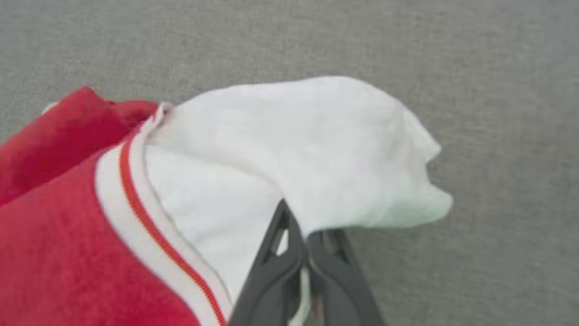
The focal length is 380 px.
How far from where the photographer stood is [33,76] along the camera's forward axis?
221mm

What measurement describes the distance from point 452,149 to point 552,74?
67 mm

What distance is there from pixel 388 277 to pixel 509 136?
87 mm

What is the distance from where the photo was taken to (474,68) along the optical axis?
7.41 inches

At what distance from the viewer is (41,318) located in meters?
0.140

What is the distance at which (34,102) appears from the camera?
21.4 cm

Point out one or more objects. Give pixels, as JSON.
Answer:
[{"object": "white sleeve", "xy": [301, 158]}]

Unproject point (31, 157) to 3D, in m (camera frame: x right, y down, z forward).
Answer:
(-0.112, -0.002, 0.165)

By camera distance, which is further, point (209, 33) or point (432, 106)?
point (209, 33)

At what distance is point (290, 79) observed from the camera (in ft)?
0.648

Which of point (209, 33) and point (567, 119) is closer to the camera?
point (567, 119)

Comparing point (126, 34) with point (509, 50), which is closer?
point (509, 50)

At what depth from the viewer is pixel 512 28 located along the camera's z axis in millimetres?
195

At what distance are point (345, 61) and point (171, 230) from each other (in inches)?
4.79

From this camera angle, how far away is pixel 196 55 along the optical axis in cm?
21.0

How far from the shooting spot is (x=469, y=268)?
156mm

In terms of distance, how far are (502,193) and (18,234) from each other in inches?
7.99

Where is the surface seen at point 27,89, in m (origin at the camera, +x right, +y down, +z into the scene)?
(-0.150, -0.042, 0.218)
